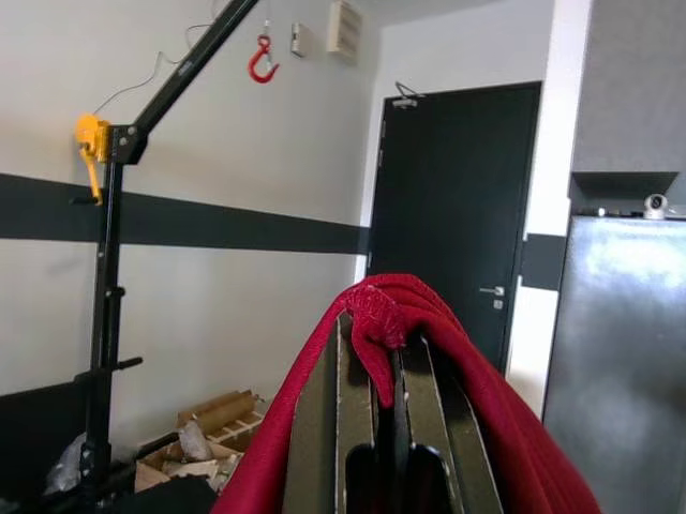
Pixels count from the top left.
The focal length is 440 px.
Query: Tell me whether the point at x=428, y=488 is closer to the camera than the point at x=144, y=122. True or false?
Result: True.
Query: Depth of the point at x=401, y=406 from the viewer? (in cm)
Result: 7.0 centimetres.
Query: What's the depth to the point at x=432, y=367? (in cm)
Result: 7.6 centimetres.
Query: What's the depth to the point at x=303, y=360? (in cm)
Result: 9.2 centimetres.
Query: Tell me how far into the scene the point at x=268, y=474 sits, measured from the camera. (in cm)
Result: 7.0 centimetres.
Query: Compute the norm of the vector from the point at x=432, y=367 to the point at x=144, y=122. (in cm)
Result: 124.0 centimetres.
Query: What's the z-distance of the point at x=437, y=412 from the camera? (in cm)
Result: 6.8 centimetres.
